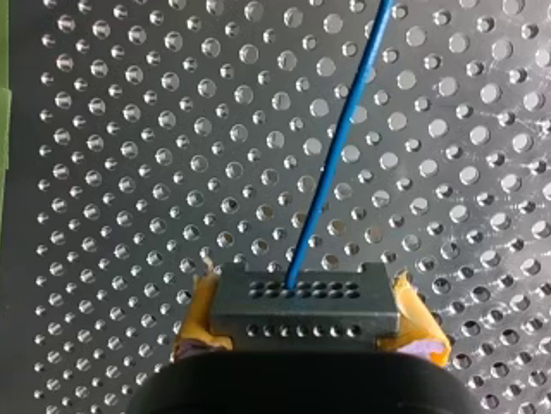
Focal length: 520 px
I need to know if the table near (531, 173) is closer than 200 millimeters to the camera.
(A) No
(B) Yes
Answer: (A)
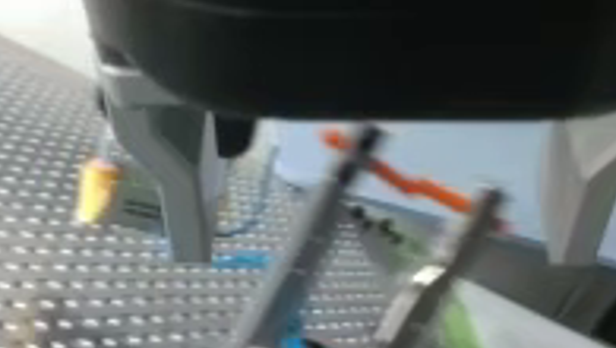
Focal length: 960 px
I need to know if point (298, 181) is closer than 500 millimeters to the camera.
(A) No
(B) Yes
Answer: (A)
